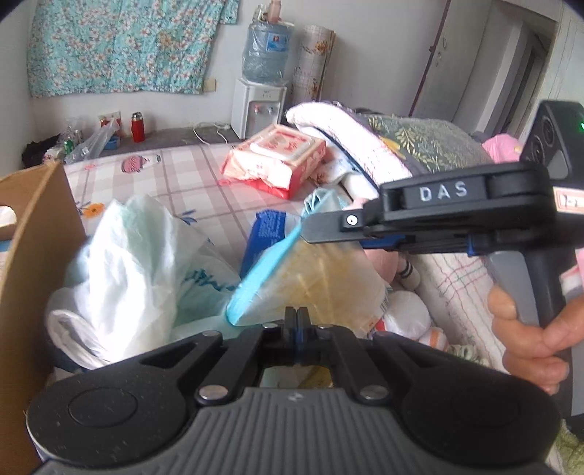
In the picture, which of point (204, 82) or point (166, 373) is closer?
point (166, 373)

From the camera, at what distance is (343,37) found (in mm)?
1453

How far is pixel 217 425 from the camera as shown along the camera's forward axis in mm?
48

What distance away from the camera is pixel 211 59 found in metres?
1.355

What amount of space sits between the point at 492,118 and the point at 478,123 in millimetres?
214

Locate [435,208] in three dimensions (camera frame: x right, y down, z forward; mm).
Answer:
(63, -19, 110)

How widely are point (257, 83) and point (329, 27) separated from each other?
26.47 inches

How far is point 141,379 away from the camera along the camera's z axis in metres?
0.060

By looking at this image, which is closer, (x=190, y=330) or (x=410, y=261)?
(x=190, y=330)

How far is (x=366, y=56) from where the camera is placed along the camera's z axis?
1602mm

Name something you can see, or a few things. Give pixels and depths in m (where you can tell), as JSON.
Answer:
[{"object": "clear plastic bag", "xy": [321, 278]}, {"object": "crumpled white plastic bag", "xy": [138, 263], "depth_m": 0.153}, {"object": "cardboard box", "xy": [33, 238]}]

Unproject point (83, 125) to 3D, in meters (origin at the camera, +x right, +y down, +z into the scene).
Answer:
(-1.375, -0.808, 1.245)

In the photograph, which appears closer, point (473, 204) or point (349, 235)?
point (473, 204)

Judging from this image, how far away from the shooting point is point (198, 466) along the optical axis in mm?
36

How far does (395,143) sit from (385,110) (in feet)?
6.419

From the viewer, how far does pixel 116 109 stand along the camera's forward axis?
1.301 m

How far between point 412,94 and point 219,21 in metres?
1.670

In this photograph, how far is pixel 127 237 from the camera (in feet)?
0.529
